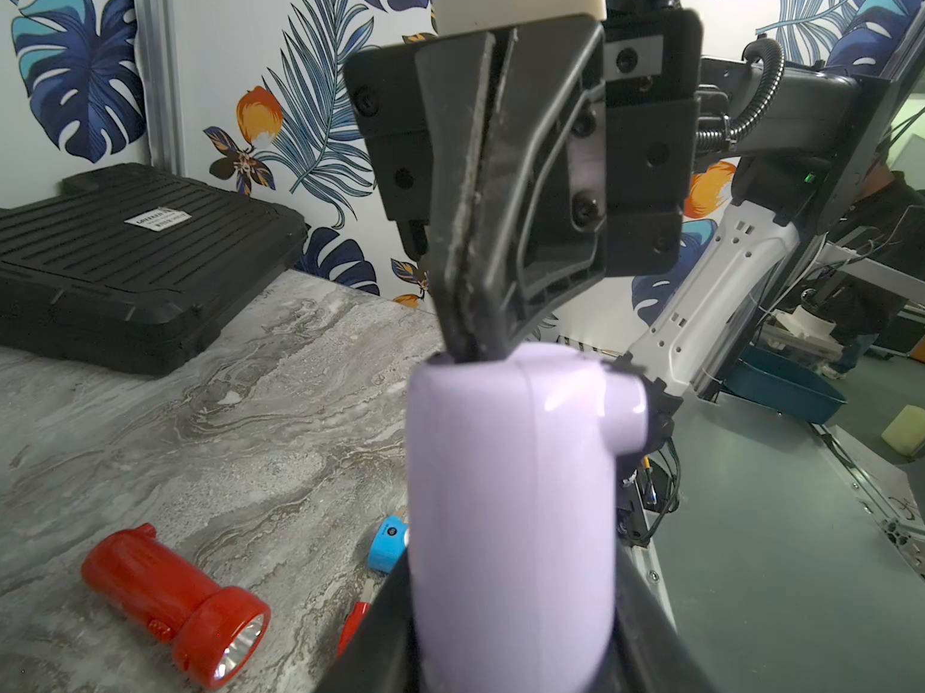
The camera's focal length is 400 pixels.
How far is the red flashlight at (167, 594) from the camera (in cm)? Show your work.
Physical size ≈ 12.4 cm
Opposite edges: (99, 543), (249, 656)
Size in the image = √((249 − 99)² + (656 − 543)²) = 188 px
Depth = focal length × physical size / size in the image = 400 × 12.4 / 188 = 26.4 cm
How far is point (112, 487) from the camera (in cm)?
32.5
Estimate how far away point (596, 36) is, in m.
0.097
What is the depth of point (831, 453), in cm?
75.3
